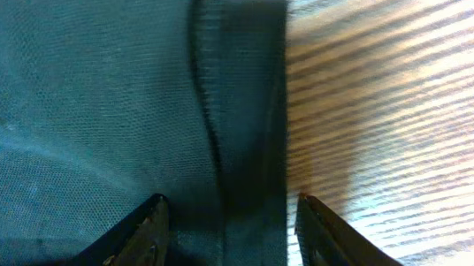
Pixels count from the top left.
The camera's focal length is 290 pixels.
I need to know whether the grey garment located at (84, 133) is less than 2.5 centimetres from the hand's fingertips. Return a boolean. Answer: false
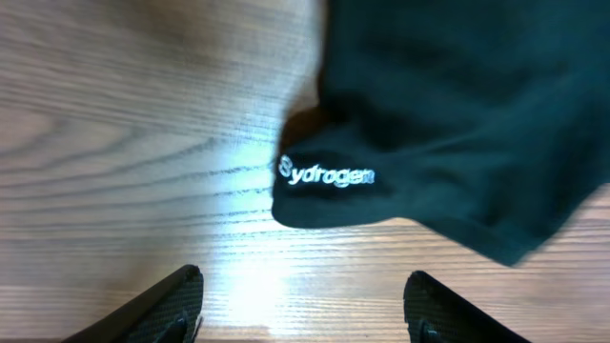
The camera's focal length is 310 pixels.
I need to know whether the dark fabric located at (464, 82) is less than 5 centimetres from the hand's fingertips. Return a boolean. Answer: false
